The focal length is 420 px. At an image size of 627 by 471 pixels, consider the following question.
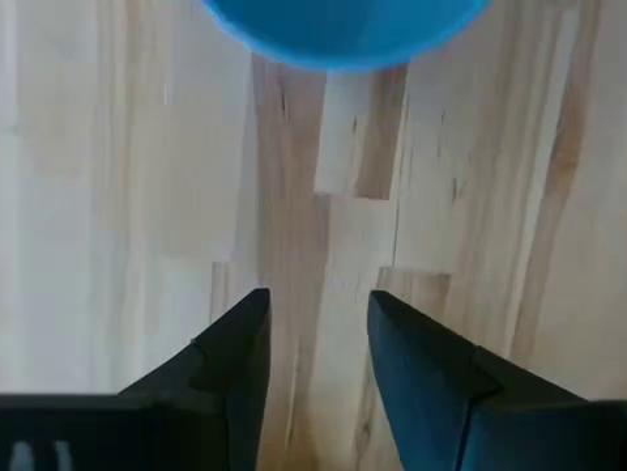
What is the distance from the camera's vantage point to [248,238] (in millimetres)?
251

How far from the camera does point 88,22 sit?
0.757 ft

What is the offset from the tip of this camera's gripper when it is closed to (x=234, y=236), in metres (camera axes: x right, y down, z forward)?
(-0.051, -0.020, 0.141)

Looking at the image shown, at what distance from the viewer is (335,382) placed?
26.5cm

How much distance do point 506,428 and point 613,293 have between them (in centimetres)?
26.1

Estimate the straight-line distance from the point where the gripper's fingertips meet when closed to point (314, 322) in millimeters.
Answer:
153

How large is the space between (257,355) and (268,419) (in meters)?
0.210

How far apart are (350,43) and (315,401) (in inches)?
8.35

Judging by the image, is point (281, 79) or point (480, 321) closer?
point (281, 79)

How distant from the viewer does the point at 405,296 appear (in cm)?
25.9

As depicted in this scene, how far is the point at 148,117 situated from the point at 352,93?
11.8 centimetres

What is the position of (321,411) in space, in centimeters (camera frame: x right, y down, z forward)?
(0.5, 11.1, 26.7)

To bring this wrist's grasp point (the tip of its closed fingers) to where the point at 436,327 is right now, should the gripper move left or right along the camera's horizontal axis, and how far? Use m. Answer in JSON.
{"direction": "right", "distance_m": 0.021}

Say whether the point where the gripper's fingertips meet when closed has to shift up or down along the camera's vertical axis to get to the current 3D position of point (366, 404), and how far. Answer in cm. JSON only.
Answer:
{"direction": "down", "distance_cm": 8.6}

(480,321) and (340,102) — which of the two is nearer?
(340,102)

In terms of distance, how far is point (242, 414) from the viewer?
0.221ft

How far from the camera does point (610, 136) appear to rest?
250 mm

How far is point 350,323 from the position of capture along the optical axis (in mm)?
260

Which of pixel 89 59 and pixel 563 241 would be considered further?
pixel 563 241

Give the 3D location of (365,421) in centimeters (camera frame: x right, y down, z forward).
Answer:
(3.2, 11.8, 26.9)

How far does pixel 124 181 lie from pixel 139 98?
1.90 inches

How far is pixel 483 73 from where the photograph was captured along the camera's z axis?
24.2cm

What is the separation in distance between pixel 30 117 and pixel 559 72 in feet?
0.995

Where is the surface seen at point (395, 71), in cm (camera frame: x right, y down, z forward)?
(4.5, -9.2, 24.1)

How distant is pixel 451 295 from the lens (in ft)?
0.851
